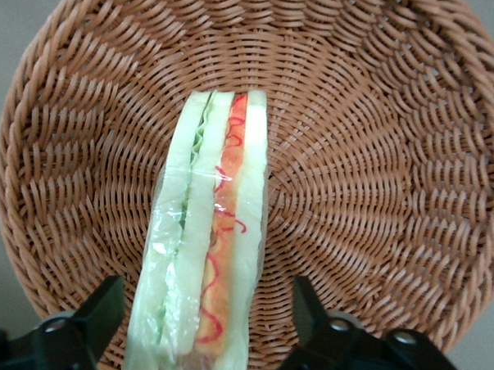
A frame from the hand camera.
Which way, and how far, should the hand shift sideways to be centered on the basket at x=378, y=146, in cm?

Right by 11.0 cm

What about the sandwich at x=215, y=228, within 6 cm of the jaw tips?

Yes

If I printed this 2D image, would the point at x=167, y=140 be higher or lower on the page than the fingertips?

Higher

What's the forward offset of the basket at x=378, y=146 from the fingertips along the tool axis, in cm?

Roughly 6.1 cm

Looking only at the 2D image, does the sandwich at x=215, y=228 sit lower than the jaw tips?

No

